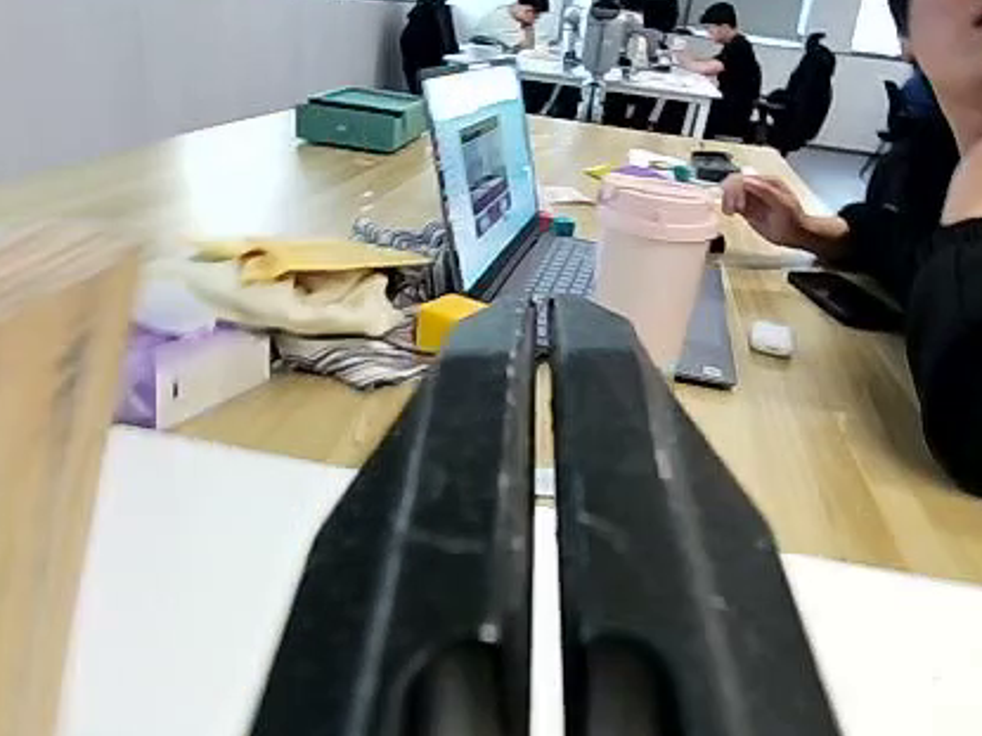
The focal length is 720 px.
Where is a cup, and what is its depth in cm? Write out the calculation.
Pixel: (661, 223)
Endpoints: (597, 254), (698, 286)
Size in pixels = √((698 − 597)² + (286 − 254)²) = 106 px
Actual size ≈ 7.9 cm
Distance from the camera = focal length × actual size ÷ size in pixels = 720 × 7.9 ÷ 106 = 53.7 cm
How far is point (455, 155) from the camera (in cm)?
70.6
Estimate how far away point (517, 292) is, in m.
0.777
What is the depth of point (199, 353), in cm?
49.9
